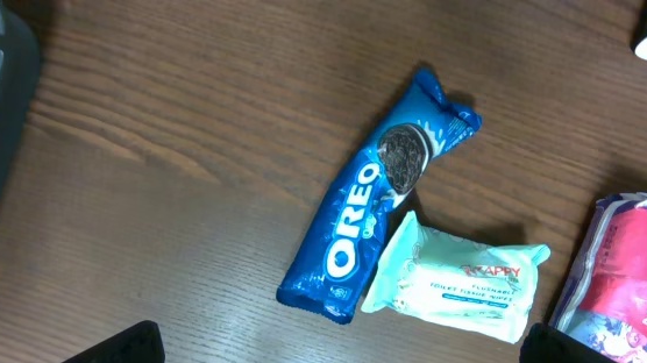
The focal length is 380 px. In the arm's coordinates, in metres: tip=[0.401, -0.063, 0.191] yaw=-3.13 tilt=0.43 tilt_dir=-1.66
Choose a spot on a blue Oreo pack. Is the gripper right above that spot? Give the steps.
Blue Oreo pack: pixel (428, 122)
Going straight down, the gripper lands at: (328, 250)
Error right in the picture ≈ 0.068 m
Error up in the picture ≈ 0.090 m
Picture right, in the arm's axes = (cos(yaw), sin(yaw)) = (cos(-3.13), sin(-3.13)) = (-1.000, -0.012)
Picture up, in the arm's axes = (-sin(yaw), cos(yaw)) = (0.012, -1.000)
Move = error right × picture right + error up × picture up = 0.068 × (-1.000, -0.012) + 0.090 × (0.012, -1.000) = (-0.067, -0.091) m
Goal = tip + move = (0.401, -0.063) + (-0.067, -0.091) = (0.334, -0.154) m
Length of the move = √((-0.067)² + (-0.091)²) = 0.113 m
Lined up (within 0.02 m)? 0.113 ≥ 0.02, so no
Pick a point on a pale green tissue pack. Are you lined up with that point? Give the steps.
Pale green tissue pack: pixel (452, 280)
Going straight down, the gripper lands at: (328, 250)
Error right in the picture ≈ 0.085 m
Error up in the picture ≈ -0.019 m
Picture right, in the arm's axes = (cos(yaw), sin(yaw)) = (cos(-3.13), sin(-3.13)) = (-1.000, -0.012)
Picture up, in the arm's axes = (-sin(yaw), cos(yaw)) = (0.012, -1.000)
Move = error right × picture right + error up × picture up = 0.085 × (-1.000, -0.012) + (-0.019) × (0.012, -1.000) = (-0.085, 0.018) m
Goal = tip + move = (0.401, -0.063) + (-0.085, 0.018) = (0.316, -0.045) m
Length of the move = √((-0.085)² + 0.018²) = 0.087 m
Lined up (within 0.02 m)? 0.087 ≥ 0.02, so no
